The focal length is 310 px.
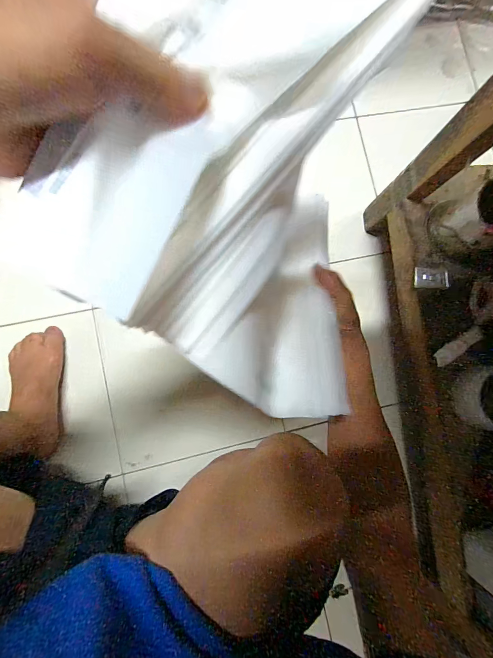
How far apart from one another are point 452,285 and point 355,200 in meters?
0.28

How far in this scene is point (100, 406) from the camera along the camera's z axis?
0.55m

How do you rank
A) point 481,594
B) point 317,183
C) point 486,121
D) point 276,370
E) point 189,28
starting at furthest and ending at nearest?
point 317,183
point 481,594
point 486,121
point 276,370
point 189,28

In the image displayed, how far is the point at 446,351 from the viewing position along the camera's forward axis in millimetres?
494

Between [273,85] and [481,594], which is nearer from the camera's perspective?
[273,85]

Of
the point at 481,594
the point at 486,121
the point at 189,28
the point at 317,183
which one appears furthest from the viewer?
the point at 317,183

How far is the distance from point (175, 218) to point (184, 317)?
0.192ft

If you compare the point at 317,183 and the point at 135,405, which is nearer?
the point at 135,405

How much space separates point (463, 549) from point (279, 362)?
446mm

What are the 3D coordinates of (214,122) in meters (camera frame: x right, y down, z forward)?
(-0.016, -0.104, 0.158)

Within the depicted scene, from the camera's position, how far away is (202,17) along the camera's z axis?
0.14 metres

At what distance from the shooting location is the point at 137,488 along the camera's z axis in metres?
0.55

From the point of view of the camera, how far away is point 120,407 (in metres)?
0.56

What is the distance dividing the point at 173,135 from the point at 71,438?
540 millimetres

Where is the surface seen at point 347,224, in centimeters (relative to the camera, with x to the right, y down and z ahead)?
(21.8, -22.4, 67.0)

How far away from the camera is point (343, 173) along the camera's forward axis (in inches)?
26.85

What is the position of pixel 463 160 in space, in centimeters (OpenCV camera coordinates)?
(28.7, -22.2, 41.2)

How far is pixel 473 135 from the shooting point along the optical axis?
1.239 feet

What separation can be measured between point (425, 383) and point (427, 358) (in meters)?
0.04

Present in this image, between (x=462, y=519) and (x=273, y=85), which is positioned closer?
(x=273, y=85)

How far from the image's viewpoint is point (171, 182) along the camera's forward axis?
6.35 inches

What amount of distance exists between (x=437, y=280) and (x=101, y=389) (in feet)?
1.95

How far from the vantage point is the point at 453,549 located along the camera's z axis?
1.586 ft
